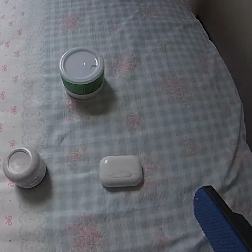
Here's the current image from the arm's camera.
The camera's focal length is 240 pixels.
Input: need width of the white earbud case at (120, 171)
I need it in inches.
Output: 2.4 inches
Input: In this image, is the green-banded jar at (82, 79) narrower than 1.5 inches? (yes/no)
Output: no
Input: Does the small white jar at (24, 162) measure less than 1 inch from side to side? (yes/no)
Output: no
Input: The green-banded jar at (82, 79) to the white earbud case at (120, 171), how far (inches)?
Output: 5.6 inches
